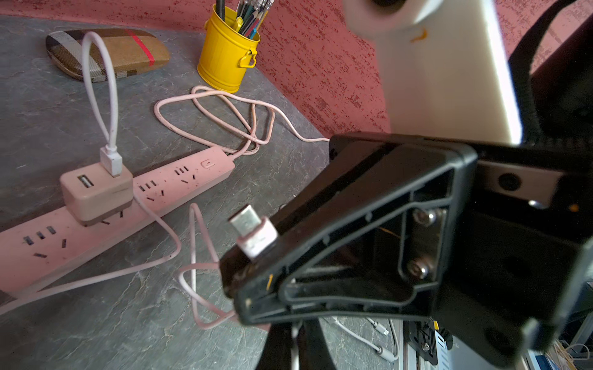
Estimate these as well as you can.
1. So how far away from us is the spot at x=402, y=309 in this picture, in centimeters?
Maybe 8 centimeters.
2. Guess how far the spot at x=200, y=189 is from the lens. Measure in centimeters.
It's 27 centimeters away.
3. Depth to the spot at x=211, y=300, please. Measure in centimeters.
23 centimeters.
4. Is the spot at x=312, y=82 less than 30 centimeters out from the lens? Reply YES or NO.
NO
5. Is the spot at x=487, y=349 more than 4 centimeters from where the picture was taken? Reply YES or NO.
YES
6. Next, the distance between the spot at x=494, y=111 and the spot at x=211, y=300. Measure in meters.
It comes to 0.27 meters.
